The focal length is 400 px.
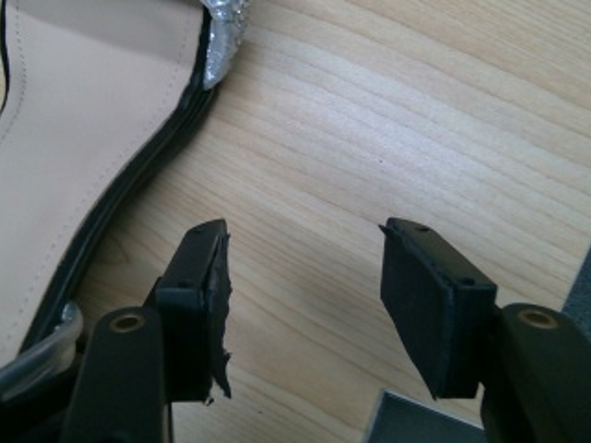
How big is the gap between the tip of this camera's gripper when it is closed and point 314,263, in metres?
0.033

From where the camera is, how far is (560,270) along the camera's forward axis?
145 mm

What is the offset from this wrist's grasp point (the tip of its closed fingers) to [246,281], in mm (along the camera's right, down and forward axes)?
(-20, 15, 30)

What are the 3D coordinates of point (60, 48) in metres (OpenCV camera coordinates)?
(-0.084, -0.062, 0.138)

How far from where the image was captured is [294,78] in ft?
0.503

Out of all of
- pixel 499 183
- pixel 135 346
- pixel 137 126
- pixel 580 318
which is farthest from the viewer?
pixel 580 318

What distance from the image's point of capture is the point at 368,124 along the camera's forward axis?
0.151m

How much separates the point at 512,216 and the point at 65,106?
15.9cm

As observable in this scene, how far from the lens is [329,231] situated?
0.478 feet

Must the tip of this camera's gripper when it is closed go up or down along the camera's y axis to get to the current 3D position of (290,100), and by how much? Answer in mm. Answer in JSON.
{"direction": "up", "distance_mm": 52}

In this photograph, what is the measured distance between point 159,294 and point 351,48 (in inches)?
4.96

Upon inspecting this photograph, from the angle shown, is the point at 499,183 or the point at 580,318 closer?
the point at 499,183

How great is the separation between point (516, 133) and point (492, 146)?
1.0 cm

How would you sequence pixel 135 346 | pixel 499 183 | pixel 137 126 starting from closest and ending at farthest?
pixel 135 346 < pixel 137 126 < pixel 499 183

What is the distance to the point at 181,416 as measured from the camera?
13.6cm

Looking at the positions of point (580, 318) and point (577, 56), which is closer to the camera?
point (577, 56)

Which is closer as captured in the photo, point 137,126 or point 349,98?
point 137,126

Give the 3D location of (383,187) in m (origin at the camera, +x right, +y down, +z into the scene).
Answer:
(0.032, -0.012, 0.148)

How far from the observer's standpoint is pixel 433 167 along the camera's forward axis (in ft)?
0.489

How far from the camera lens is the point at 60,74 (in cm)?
13.4

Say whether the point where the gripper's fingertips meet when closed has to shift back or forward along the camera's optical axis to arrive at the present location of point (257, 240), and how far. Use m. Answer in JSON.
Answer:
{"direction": "forward", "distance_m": 0.032}

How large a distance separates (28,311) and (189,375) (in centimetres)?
5.6

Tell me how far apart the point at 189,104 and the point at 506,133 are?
11.5 cm

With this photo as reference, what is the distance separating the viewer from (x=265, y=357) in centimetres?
13.9

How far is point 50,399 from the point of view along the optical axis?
5.9 centimetres

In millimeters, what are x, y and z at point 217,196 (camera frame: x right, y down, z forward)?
(-29, -9, 147)

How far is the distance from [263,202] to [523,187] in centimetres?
9.4
